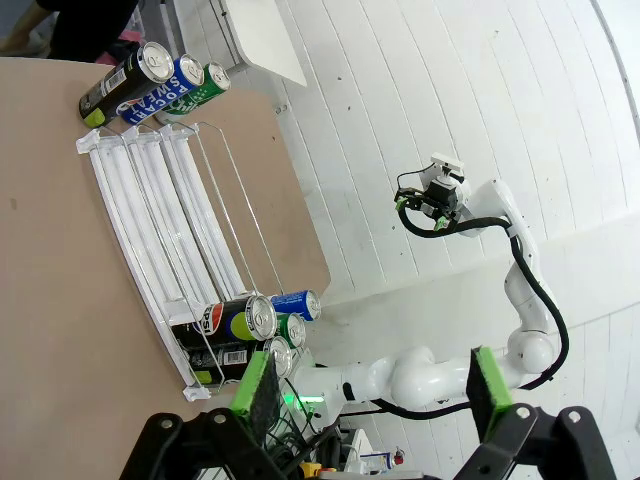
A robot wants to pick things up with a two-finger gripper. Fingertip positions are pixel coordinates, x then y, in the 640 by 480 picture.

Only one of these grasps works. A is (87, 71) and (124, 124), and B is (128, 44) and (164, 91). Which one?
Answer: B

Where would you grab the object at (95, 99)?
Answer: [[121, 54], [163, 88]]

